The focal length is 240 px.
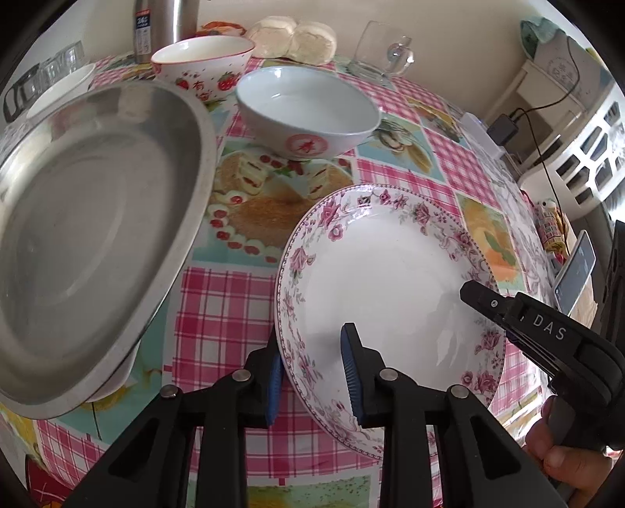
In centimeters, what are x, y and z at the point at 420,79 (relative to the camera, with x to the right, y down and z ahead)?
(26.3, -45.8, 40.2)

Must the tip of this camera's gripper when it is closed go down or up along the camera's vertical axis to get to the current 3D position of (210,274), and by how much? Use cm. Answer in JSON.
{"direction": "up", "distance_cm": 3.1}

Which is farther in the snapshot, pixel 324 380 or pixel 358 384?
pixel 324 380

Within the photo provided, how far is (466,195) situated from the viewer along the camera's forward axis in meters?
0.24

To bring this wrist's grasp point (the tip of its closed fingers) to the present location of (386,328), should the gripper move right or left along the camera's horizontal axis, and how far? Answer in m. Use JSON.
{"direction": "right", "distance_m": 0.048}

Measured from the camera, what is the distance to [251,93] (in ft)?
0.48

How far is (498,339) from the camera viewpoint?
13.6cm

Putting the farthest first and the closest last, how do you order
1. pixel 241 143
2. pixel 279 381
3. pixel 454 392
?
pixel 241 143 → pixel 279 381 → pixel 454 392

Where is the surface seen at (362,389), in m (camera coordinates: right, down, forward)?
(0.017, 0.041, 0.073)

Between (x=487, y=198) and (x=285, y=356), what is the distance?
1.078 feet

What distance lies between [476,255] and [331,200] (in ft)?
0.42

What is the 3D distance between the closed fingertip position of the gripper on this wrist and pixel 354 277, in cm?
4.4

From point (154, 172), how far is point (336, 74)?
1.100ft

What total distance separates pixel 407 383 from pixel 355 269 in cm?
8.9

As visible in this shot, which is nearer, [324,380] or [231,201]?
[324,380]

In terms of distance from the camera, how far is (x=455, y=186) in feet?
0.78

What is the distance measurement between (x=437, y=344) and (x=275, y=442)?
0.409ft

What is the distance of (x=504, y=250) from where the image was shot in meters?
0.22

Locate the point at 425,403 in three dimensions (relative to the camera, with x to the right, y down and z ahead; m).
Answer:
(0.037, 0.044, 0.063)

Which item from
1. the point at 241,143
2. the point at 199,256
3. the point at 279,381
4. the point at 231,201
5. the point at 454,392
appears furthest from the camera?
the point at 241,143

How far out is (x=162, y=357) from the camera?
4.18 inches

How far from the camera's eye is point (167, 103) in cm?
11.1

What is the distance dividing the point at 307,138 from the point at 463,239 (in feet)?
0.46

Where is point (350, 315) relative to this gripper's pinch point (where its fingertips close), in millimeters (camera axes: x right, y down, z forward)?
(24, -7, 9)

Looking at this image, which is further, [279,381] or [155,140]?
[155,140]

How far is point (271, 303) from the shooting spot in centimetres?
13.5

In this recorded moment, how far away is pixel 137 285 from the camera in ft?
0.31
